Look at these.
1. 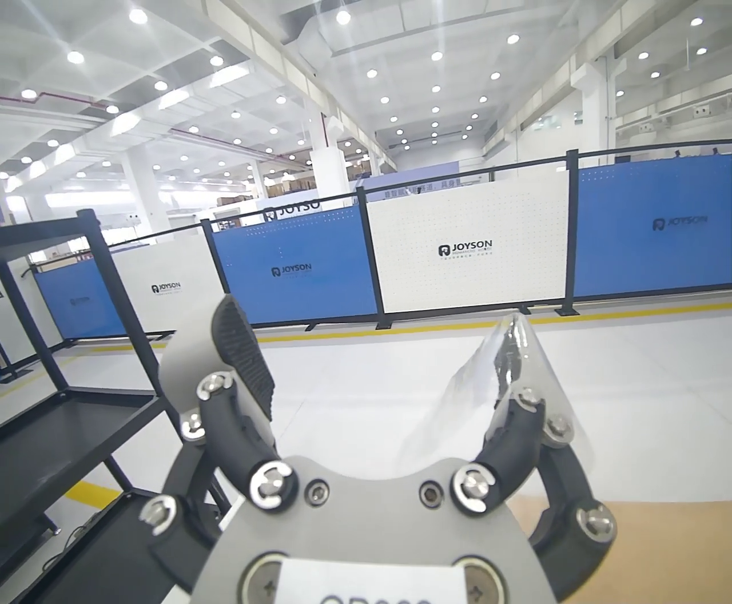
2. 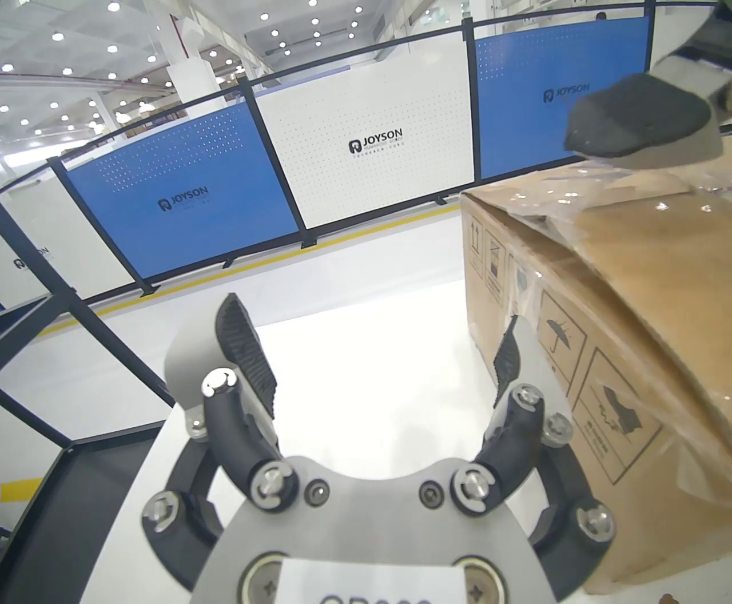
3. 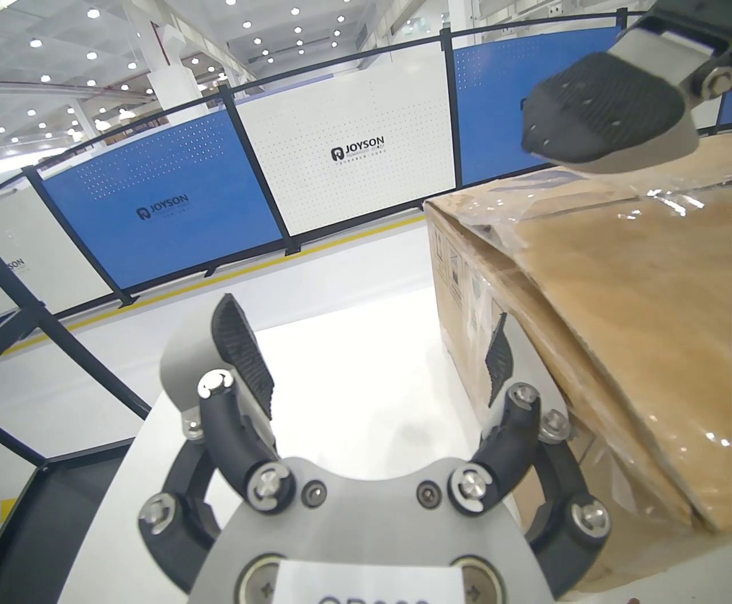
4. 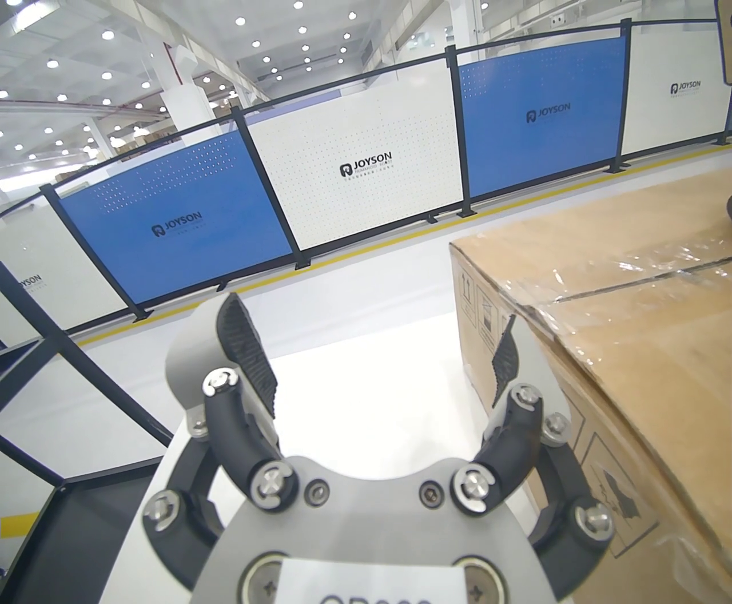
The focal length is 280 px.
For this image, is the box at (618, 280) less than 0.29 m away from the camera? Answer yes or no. Yes
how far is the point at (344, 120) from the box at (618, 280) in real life About 2.16 m
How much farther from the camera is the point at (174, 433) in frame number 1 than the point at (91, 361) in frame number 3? 1.08 m
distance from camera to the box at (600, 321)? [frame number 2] About 0.10 m
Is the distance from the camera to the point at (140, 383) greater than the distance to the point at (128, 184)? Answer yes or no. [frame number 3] No
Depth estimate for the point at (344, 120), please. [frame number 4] About 1.87 m
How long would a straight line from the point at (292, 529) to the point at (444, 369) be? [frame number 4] About 0.30 m
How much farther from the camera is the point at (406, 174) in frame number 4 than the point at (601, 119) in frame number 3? 2.04 m
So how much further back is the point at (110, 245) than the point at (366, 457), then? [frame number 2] About 1.81 m
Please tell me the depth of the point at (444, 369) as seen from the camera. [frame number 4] About 0.33 m
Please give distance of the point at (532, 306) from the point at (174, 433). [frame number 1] About 2.64 m
